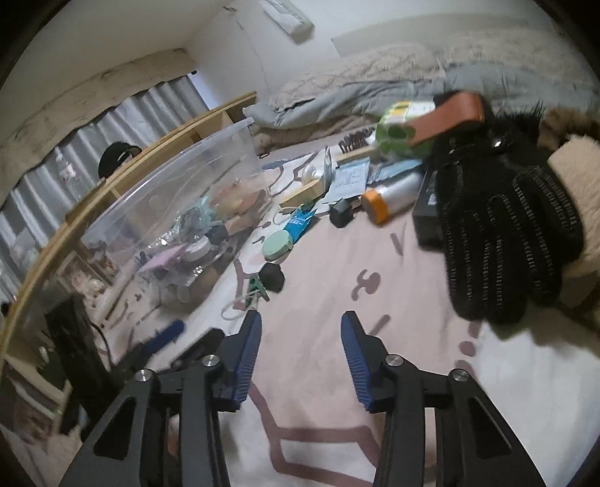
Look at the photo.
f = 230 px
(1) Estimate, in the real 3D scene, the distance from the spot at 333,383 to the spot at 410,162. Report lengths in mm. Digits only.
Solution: 273
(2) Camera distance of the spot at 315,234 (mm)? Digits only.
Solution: 325
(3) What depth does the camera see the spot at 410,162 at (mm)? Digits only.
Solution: 264
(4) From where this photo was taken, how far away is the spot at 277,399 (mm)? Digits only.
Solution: 164
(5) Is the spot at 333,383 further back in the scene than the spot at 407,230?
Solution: no
